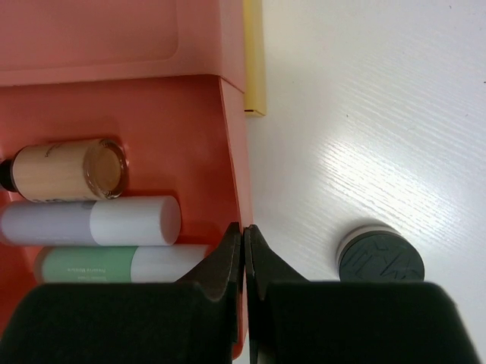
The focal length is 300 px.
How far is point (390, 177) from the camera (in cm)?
23.8
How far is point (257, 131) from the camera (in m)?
0.249
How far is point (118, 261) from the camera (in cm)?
18.9
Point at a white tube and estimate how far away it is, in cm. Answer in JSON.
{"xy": [92, 221], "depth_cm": 18.1}
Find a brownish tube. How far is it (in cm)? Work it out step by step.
Position in the image: (64, 171)
Edge pixels: (66, 142), (69, 201)
Span in the image = sqrt((69 - 66)^2 + (201 - 142)^2) = 59 px
Actual span: about 3.5 cm
Distance = focal length * actual span / span in the image = 300 * 3.5 / 59 = 17.8 cm
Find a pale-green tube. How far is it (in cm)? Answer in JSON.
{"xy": [114, 263], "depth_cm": 18.8}
